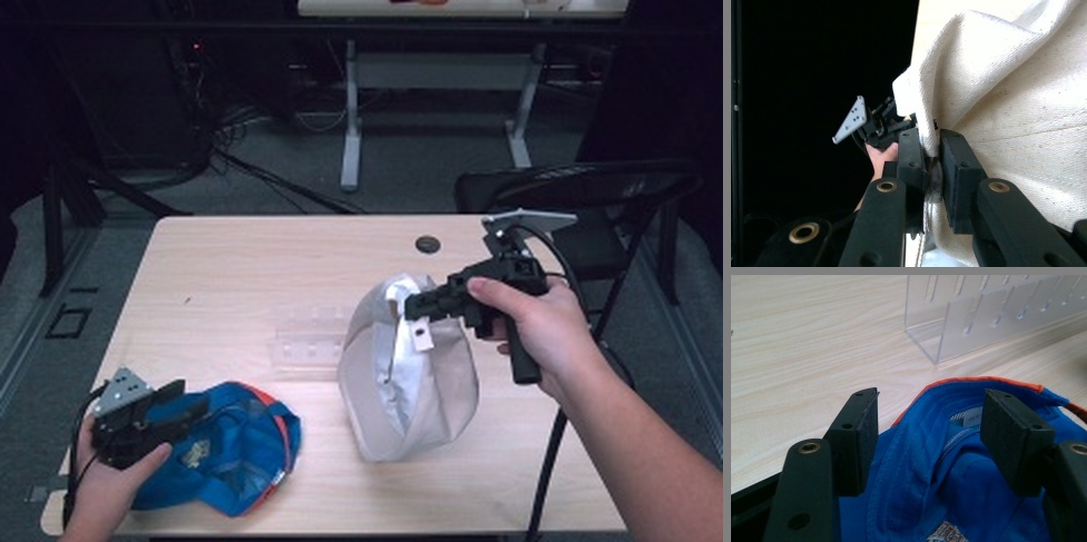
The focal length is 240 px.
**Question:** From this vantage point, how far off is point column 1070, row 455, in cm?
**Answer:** 6.6

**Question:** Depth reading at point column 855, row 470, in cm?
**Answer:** 7.9

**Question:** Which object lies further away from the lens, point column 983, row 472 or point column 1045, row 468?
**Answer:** point column 983, row 472

